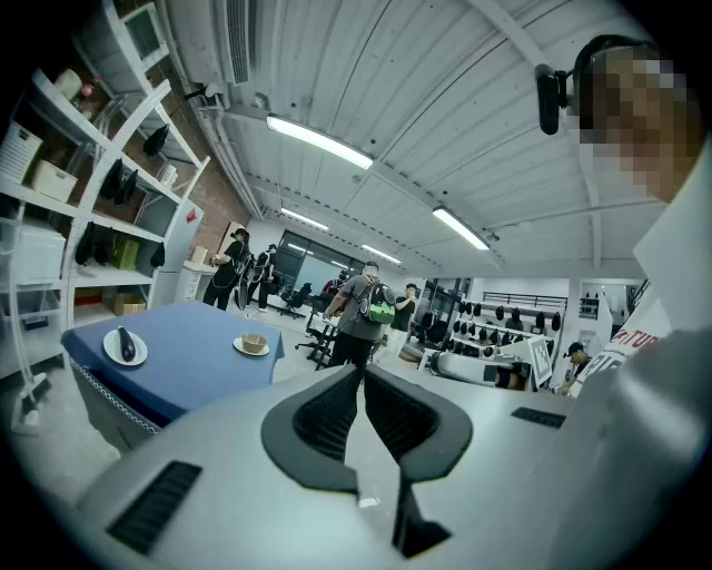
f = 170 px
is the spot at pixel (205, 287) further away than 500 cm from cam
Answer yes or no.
no
